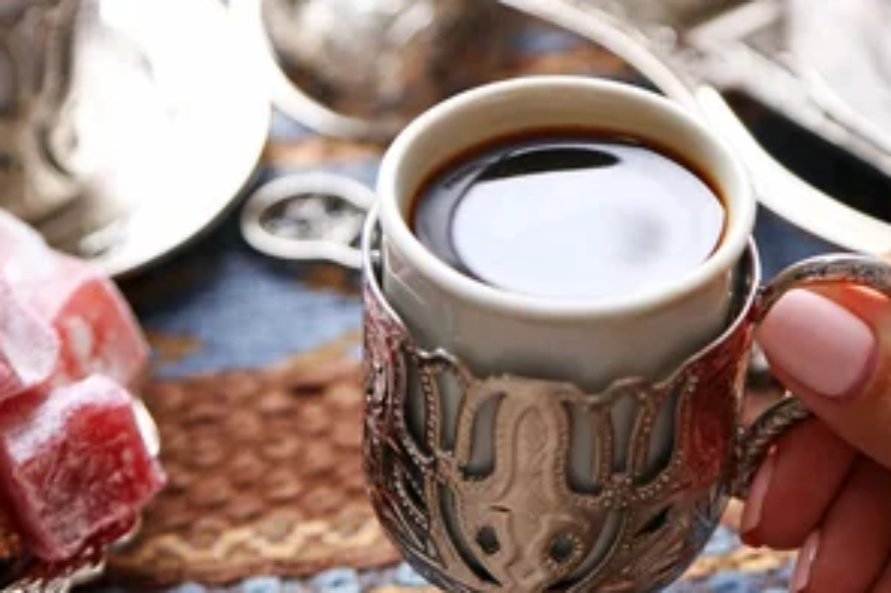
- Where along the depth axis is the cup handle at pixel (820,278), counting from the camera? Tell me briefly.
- Roughly 46.8 centimetres from the viewpoint.
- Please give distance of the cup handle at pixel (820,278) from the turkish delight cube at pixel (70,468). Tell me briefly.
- Around 10.9 centimetres.
